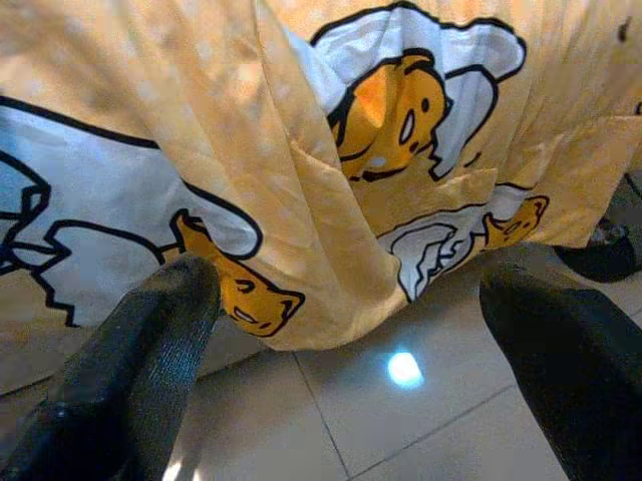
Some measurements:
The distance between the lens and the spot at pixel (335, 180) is 0.32 m.
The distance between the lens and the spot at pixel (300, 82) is 0.28 m.
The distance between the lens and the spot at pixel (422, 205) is 0.47 m.
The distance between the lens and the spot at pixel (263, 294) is 0.36 m.
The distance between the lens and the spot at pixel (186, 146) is 0.28 m.
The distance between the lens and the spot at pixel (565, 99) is 0.45 m.
